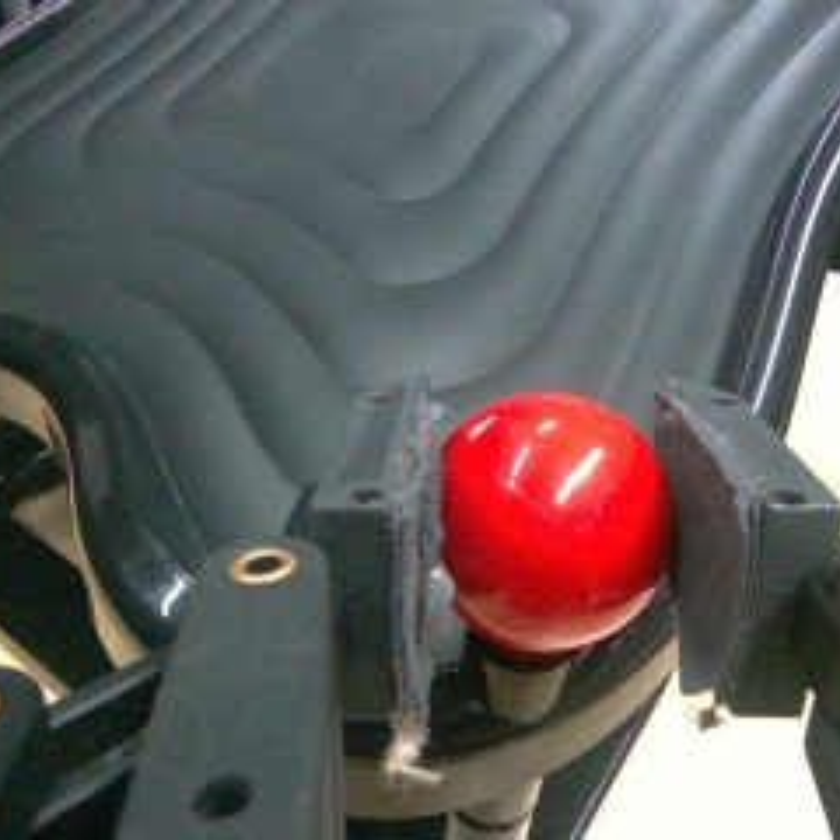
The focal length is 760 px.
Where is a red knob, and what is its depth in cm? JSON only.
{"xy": [554, 516], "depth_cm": 9.0}
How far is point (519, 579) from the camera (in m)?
0.090
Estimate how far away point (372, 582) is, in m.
0.075
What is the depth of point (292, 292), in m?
0.196
